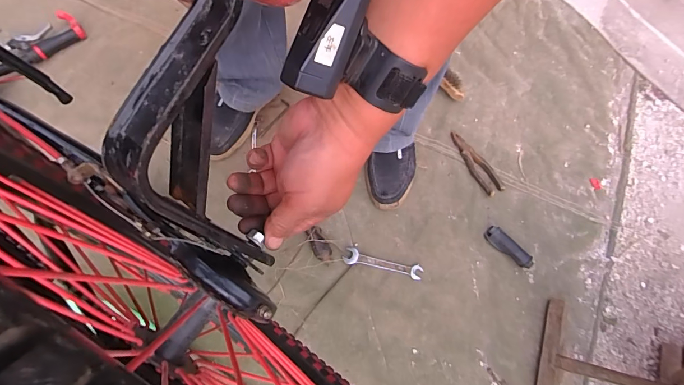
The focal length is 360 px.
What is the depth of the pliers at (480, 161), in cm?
79.4
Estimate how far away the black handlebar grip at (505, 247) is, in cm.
72.2
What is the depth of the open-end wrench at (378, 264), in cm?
71.5
